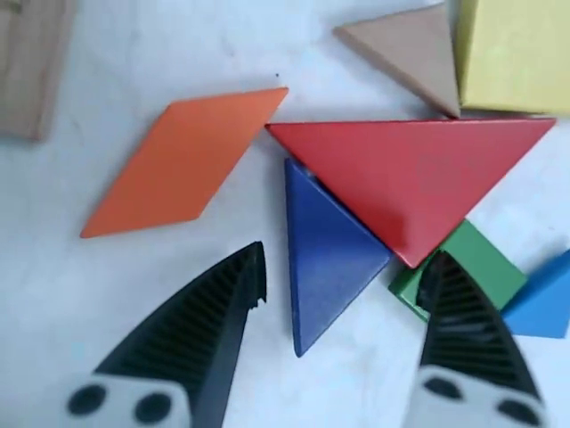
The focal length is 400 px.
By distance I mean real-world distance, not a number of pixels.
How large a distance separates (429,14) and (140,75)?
0.087 metres

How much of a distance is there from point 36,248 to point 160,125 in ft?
0.174

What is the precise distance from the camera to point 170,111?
0.381ft

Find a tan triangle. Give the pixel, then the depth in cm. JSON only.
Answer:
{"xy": [410, 49], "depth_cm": 11.9}

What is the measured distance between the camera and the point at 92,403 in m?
0.072

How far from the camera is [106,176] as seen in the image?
0.400ft

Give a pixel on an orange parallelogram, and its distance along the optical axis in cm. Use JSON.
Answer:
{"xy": [182, 161], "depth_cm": 11.8}

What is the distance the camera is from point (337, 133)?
0.122m

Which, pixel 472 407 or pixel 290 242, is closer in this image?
pixel 472 407

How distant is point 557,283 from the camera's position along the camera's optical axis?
0.141 m

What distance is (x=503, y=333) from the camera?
0.298 ft

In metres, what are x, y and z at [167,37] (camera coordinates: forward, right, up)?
(0.119, -0.033, 0.050)

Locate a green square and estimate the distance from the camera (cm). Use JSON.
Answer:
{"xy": [485, 264], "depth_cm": 13.6}

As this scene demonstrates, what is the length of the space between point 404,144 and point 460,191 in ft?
0.081

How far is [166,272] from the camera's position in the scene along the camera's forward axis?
12.8 cm

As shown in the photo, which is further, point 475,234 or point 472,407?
point 475,234

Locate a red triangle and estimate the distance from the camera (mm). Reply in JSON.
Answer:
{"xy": [419, 174], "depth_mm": 127}

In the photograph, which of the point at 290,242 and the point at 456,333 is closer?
the point at 456,333

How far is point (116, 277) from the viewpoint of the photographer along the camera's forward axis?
4.97 inches

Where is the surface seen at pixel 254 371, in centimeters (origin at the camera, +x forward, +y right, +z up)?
(13.7, -0.9, -5.5)

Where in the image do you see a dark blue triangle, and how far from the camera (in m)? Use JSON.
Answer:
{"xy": [326, 249], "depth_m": 0.130}

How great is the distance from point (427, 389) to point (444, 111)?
0.286ft
